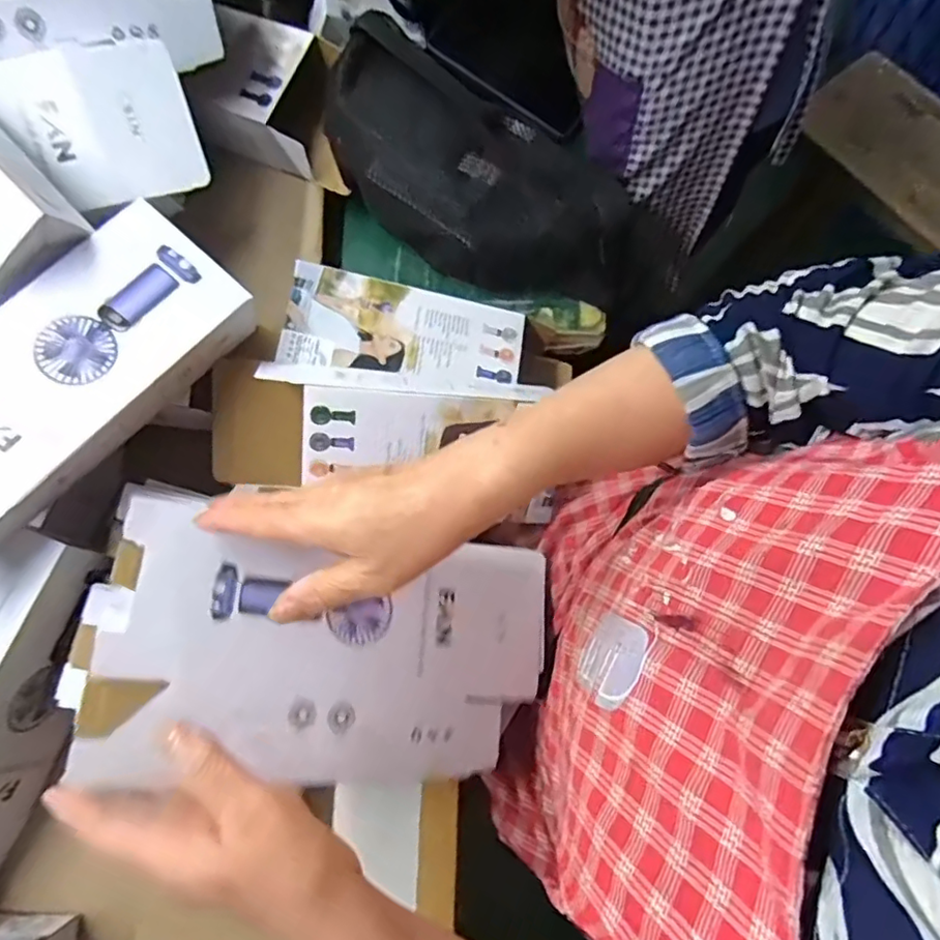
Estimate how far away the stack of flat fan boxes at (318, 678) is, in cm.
38.2
